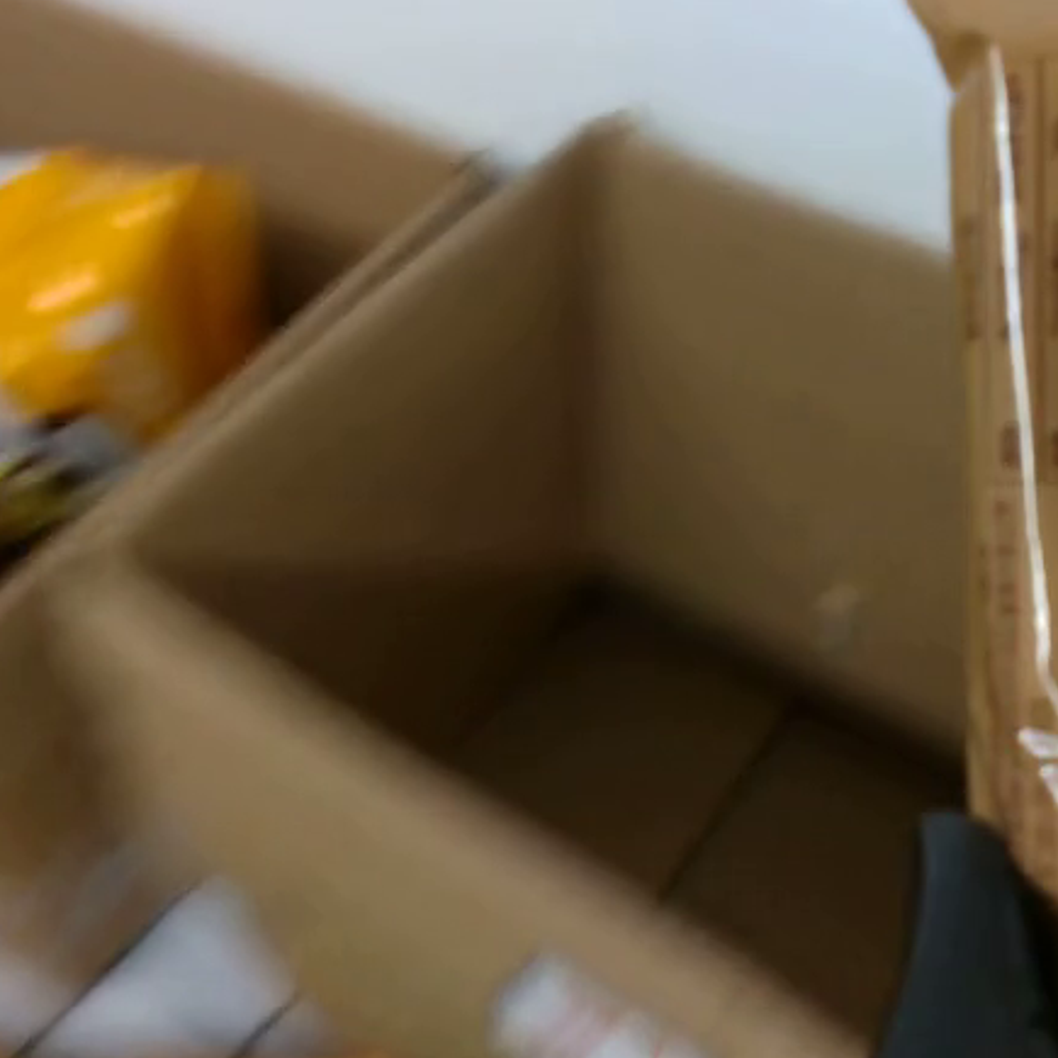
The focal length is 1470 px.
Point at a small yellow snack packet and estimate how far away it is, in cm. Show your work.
Pixel: (103, 271)
Edge pixels: (107, 159), (107, 480)
Size in the image = 480 − 159 = 321 px
True size ≈ 9.0 cm
Distance = focal length × true size ÷ size in the image = 1470 × 9.0 ÷ 321 = 41.2 cm
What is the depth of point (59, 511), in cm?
40.2
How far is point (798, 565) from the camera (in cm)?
43.8
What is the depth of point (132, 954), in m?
0.405
